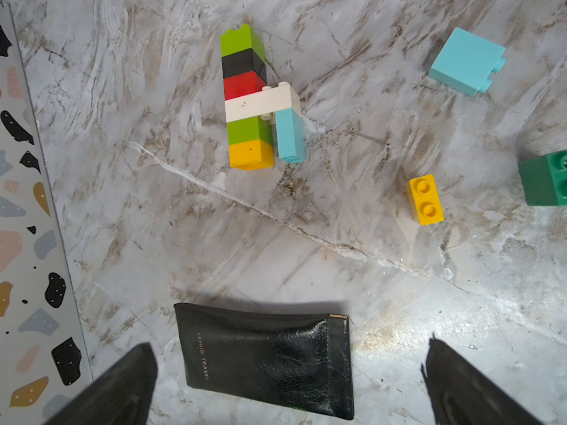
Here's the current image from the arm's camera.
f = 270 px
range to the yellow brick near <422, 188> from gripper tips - 15 cm
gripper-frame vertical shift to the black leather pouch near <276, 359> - 15 cm down
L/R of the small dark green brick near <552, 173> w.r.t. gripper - Right
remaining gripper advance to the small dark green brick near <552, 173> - 10 cm
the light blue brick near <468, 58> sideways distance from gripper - 14 cm to the right
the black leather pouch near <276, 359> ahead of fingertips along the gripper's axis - 10 cm
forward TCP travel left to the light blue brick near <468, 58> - 17 cm
